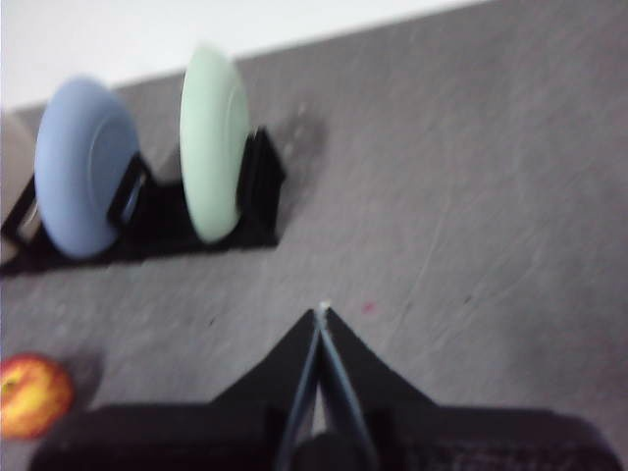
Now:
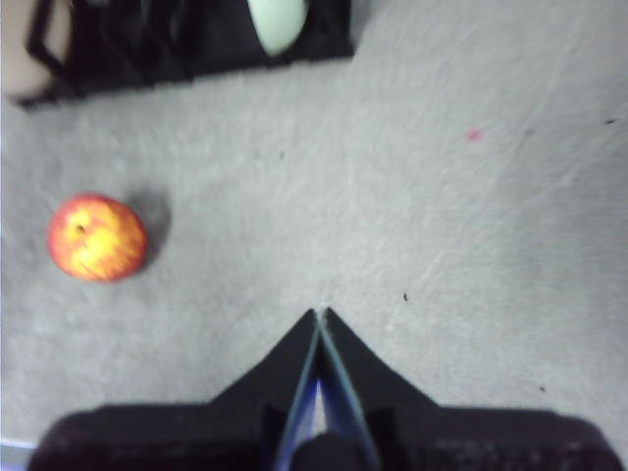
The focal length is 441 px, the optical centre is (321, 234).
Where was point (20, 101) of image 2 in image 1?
out of view
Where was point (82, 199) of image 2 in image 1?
[21, 357]
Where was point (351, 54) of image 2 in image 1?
[276, 245]
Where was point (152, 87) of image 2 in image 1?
[107, 265]
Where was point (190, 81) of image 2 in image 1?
[141, 261]
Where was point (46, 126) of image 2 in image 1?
[0, 295]
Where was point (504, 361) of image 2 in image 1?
out of view
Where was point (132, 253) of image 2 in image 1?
[57, 410]
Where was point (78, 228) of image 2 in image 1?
[9, 384]
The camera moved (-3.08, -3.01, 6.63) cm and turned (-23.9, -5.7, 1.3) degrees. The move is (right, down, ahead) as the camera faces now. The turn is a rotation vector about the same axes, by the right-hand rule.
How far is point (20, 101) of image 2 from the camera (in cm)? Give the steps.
In image 1: out of view, so can't triangulate
Estimated depth ≈ 51.2 cm
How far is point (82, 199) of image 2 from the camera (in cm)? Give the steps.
In image 1: (21, 357)
Lens distortion: small
With the camera's turn undone = (21, 357) rotated by (23.9, 5.7, -1.3) degrees = (89, 174)
Disparity in y = 174 - 199 = -25 px
Pixels from centre = 174 - 234 = -60 px
Depth = (focal length × move down - pixels from centre × move ahead) / disparity = (441 × (-3.01) - (-60) × 6.63) / (-25) = (-1327.41 - (-397.8)) / (-25) = -929.61 / (-25) = 37.2 cm
